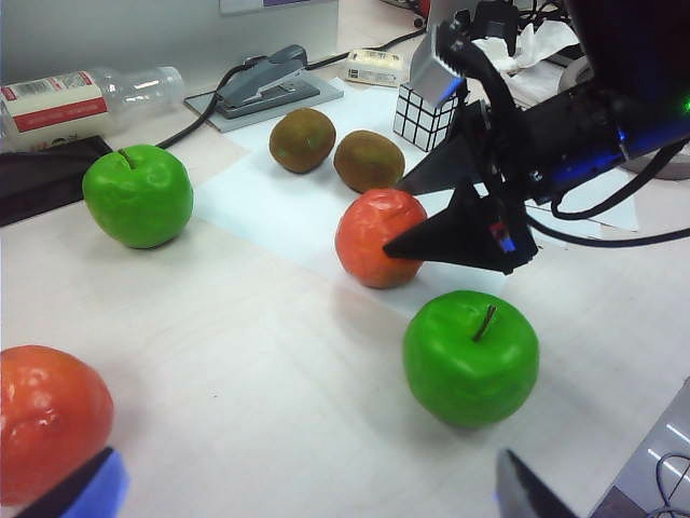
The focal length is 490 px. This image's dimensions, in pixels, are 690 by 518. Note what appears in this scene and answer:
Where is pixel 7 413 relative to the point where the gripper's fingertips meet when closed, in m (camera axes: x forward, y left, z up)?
(0.127, 0.148, -0.032)

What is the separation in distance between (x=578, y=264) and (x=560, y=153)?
179 mm

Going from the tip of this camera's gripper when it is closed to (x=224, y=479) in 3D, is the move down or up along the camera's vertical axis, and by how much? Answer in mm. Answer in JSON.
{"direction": "down", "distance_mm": 86}

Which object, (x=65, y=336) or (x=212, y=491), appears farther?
(x=65, y=336)

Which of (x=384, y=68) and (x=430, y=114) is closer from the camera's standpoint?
(x=430, y=114)

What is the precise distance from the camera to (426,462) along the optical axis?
0.296 meters

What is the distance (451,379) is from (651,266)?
283mm

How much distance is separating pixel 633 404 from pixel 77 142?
1.782 ft

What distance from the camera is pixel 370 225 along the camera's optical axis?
35.1 centimetres

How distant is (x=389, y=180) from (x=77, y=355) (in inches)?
11.64

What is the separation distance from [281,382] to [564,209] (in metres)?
0.337

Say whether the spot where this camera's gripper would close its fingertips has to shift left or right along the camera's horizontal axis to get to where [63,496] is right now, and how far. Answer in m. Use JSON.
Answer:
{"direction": "left", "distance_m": 0.038}

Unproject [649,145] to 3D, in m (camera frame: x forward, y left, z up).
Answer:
(0.281, -0.169, 0.066)

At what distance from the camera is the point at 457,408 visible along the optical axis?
279 millimetres

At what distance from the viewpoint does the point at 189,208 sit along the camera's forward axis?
0.406 meters

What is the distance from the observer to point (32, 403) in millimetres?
228

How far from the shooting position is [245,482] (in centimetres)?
27.9

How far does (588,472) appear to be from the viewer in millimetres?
300

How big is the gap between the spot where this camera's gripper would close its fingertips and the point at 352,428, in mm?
223

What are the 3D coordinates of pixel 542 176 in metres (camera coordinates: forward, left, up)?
(0.298, -0.115, 0.051)

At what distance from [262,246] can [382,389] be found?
167 mm

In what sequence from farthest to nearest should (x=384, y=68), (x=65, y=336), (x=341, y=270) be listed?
(x=384, y=68) → (x=341, y=270) → (x=65, y=336)

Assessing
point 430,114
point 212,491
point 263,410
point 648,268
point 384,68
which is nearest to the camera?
point 212,491

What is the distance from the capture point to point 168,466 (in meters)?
0.282

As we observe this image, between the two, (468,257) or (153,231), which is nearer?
(468,257)

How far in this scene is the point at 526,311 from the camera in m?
0.392

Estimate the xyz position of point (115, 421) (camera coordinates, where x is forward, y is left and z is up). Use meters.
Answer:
(0.299, 0.145, -0.098)
